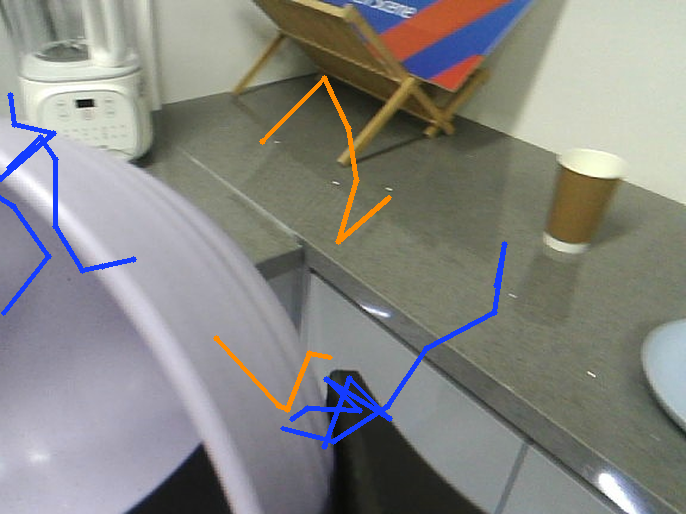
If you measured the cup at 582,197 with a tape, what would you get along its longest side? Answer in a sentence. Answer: I'd guess 149 millimetres.
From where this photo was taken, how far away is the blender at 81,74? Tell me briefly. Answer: Roughly 949 millimetres from the viewpoint.
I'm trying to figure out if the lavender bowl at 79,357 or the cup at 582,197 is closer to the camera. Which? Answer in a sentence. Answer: The lavender bowl is closest.
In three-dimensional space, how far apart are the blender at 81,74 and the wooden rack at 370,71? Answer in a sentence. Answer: I'd say 519 millimetres.
